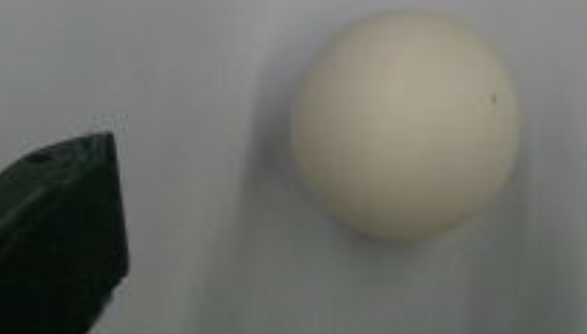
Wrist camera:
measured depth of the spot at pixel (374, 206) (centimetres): 10.0
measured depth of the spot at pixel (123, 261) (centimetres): 8.9
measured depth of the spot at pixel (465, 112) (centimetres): 9.5
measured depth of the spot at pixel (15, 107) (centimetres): 14.4
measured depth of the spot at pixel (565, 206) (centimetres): 12.6
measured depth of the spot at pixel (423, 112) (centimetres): 9.3
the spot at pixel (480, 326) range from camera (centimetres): 12.5
